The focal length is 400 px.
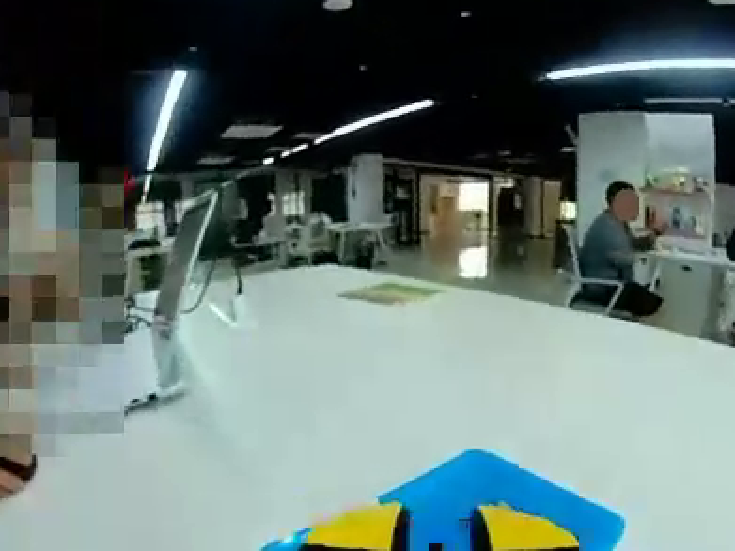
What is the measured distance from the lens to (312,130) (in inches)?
202.07

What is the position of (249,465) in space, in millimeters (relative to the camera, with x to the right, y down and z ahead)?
(-116, 169, 326)

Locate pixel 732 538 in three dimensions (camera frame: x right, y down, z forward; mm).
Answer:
(256, 187, 144)

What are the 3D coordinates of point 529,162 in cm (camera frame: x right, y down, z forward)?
(199.6, -149.0, 464.0)

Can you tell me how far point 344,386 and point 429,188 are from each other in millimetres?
4790

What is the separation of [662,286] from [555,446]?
2662 mm

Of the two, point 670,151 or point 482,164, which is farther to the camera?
point 482,164

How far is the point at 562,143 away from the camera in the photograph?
446.3cm

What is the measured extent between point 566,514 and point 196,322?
2.701 ft

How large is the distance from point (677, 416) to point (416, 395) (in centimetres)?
31.6

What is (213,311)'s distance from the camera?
0.919m

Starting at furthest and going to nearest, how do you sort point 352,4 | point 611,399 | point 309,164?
point 309,164
point 352,4
point 611,399

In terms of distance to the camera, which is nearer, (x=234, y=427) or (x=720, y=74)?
(x=234, y=427)

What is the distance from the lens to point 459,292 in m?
1.006

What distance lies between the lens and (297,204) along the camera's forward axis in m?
5.404

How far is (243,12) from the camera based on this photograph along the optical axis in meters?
2.573

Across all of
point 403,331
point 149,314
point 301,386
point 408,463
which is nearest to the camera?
point 408,463

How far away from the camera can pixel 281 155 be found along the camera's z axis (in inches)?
207.95

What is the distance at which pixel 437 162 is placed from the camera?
16.305ft

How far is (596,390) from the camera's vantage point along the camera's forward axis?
1.377ft

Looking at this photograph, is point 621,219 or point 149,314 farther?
point 621,219

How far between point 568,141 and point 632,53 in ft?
6.472

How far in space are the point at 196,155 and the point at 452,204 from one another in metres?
3.661
